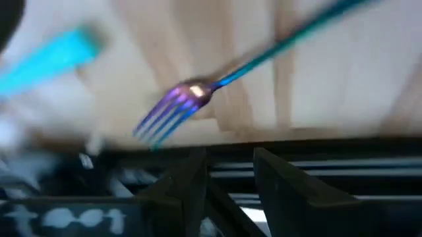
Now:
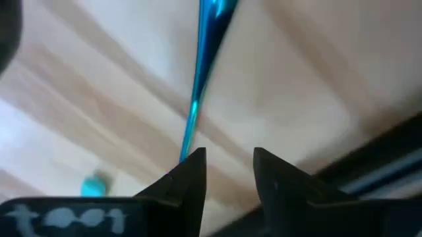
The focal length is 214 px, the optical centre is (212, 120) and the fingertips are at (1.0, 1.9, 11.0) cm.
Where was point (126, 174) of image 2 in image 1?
[131, 41]
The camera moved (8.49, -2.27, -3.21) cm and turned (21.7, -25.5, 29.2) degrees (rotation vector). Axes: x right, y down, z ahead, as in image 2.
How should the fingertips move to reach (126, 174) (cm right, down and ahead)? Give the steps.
Same point in image 1: (131, 41)
Lens distortion: small
With the camera's turn undone = (131, 41) rotated by (-21.7, 25.5, -29.2) degrees = (223, 147)
Disparity in x = 223 - 126 = 97 px
Pixels from centre = 223 - 212 = 11 px
Depth = (focal length * move right - pixels from centre * move ahead) / disparity = (214 * 8.49 - 11 * (-3.21)) / 97 = (1816.86 - (-35.31)) / 97 = 1852.17 / 97 = 19.1 cm
Right of the camera = (x - centre x) * depth / focal length = (126 - 212) * 19.1 / 214 = -7.7 cm
Down from the camera = (y - centre y) * depth / focal length = (174 - 120) * 19.1 / 214 = 4.8 cm
Offset = (right, down, depth) - fingertips = (-7.7, 4.8, 19.1) - (1.0, 1.9, 11.0) = (-8.7, 2.9, 8.1) cm
Between the fingers? no
